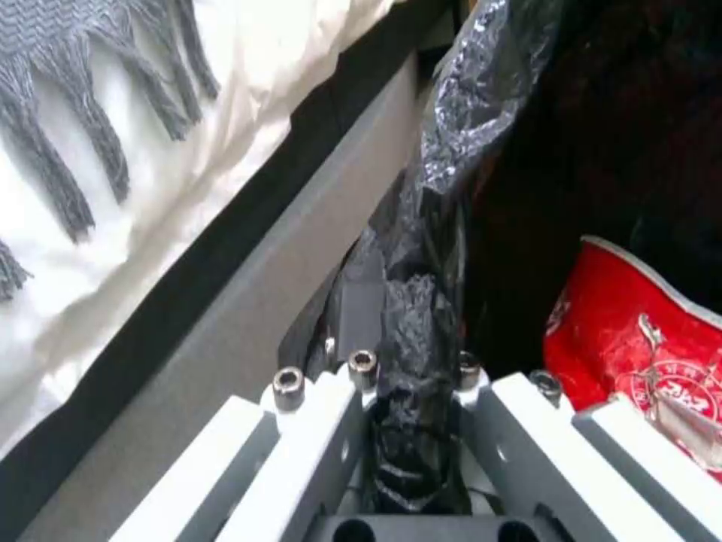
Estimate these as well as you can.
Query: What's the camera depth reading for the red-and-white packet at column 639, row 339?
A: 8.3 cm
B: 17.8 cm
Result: B
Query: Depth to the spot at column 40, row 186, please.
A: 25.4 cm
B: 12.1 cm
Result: A
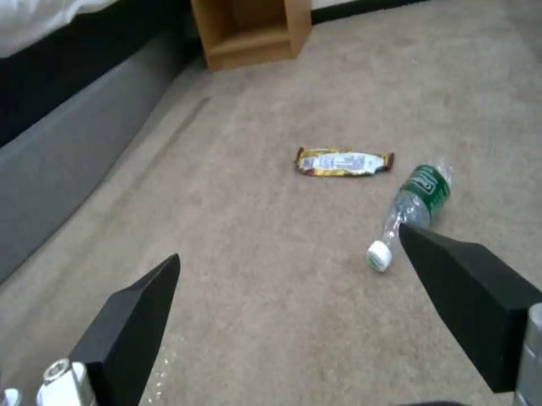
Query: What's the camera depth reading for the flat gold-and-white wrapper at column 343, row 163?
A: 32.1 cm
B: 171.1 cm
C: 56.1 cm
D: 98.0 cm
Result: C
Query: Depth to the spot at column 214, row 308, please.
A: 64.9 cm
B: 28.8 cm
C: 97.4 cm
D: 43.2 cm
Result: D
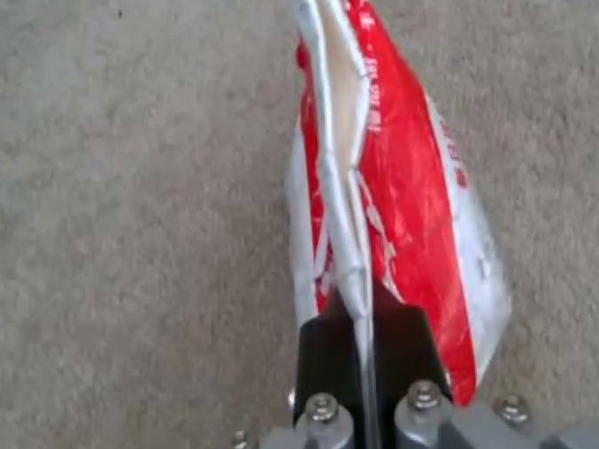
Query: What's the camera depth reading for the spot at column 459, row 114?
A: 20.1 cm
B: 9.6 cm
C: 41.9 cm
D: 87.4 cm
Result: A
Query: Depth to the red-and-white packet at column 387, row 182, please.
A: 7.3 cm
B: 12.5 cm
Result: B
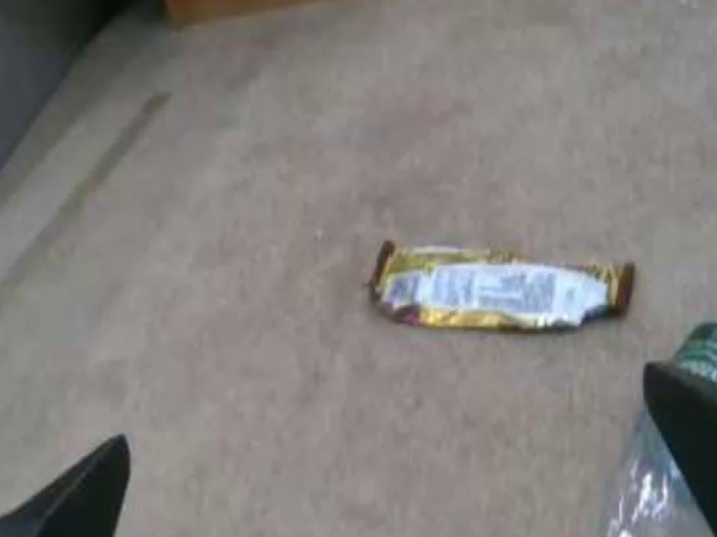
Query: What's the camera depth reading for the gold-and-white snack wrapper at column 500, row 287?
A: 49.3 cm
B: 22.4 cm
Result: A
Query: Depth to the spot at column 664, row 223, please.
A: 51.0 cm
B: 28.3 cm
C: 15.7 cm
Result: A
